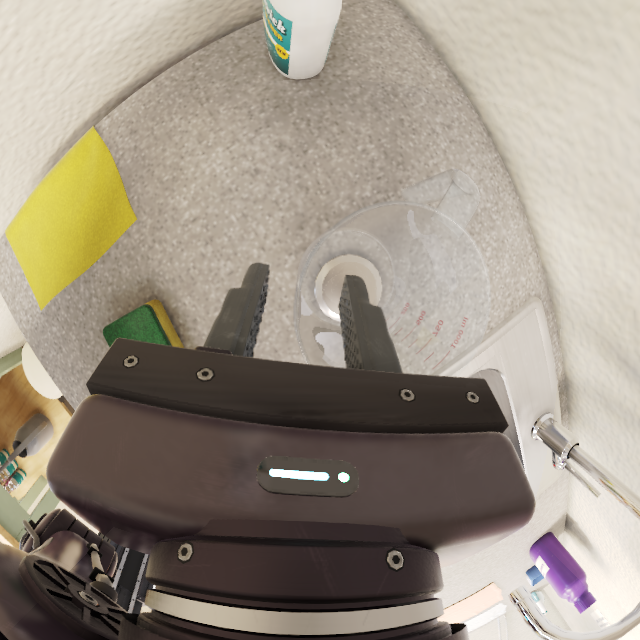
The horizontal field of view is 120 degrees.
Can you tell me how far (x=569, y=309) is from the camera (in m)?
0.32

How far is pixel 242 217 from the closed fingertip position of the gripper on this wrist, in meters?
0.15

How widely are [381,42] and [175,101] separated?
23.1 cm

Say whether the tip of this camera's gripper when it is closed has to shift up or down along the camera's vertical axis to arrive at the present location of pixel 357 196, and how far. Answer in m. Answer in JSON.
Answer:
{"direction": "up", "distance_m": 0.102}

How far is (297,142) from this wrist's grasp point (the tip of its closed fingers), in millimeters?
181

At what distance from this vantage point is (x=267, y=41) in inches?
8.05

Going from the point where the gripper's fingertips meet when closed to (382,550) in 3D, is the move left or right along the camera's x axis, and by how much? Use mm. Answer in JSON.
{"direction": "right", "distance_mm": 17}

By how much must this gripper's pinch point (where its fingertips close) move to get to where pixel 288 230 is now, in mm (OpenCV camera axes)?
(-22, -67, 119)

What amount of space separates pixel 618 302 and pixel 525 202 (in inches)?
6.45

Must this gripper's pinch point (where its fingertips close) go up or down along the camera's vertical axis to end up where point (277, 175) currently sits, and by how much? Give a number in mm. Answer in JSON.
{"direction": "up", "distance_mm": 118}

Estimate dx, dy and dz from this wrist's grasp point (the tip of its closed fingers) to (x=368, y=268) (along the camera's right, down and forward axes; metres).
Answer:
(0.055, -0.031, 0.127)

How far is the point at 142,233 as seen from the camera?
26.2 cm

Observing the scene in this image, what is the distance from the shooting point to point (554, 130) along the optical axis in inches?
7.50

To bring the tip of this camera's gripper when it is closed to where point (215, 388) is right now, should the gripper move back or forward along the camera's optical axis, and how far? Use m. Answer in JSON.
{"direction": "back", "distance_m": 0.096}

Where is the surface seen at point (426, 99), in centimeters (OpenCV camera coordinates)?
(11.6, -24.1, 26.0)

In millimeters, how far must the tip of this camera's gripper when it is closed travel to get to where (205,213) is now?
168

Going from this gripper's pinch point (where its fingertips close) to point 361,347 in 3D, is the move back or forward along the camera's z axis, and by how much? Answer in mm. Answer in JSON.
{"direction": "back", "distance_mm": 53}

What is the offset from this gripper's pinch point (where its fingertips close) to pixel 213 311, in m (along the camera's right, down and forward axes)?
(-0.098, 0.010, 0.130)

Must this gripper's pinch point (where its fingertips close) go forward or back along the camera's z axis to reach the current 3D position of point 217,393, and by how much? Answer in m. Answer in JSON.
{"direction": "back", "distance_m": 0.097}

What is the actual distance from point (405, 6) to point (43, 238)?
50.3cm
